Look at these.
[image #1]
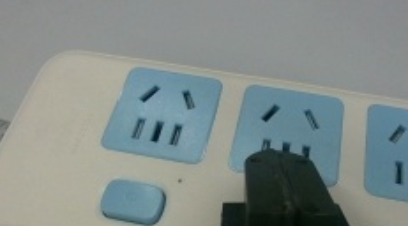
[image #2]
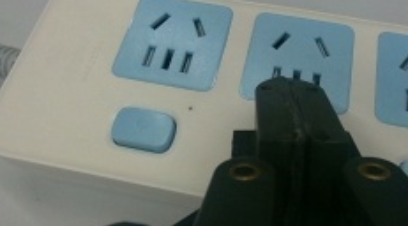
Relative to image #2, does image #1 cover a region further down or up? up
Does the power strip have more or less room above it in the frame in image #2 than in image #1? less
